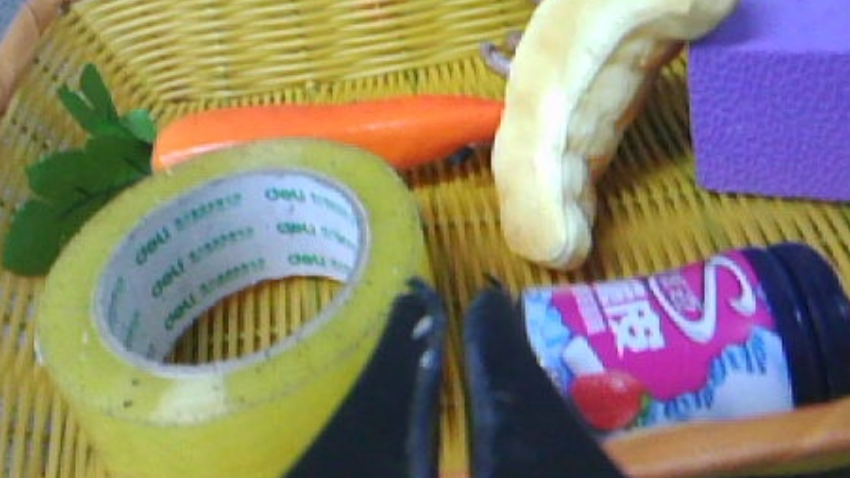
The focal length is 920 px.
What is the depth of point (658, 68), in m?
0.318
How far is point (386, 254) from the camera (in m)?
0.264
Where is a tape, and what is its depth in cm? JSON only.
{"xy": [193, 441], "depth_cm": 22.7}
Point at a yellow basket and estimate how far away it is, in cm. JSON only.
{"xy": [369, 2], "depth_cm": 42.4}
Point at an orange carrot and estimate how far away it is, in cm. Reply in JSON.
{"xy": [403, 129], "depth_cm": 35.1}
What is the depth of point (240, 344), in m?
0.318
